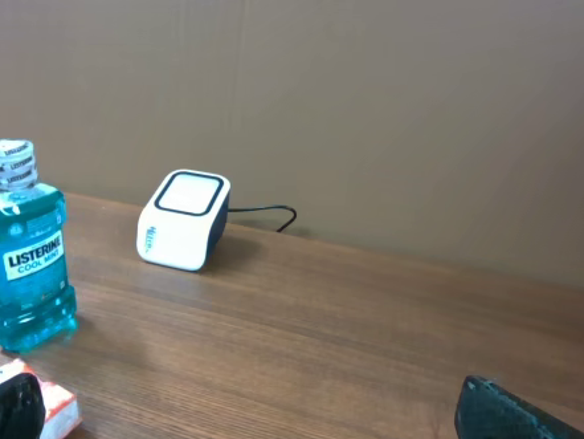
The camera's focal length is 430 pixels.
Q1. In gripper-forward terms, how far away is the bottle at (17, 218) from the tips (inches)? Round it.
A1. 9 in

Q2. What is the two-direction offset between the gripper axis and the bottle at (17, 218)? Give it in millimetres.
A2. 178 mm left, 50 mm down

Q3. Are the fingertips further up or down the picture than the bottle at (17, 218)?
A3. down

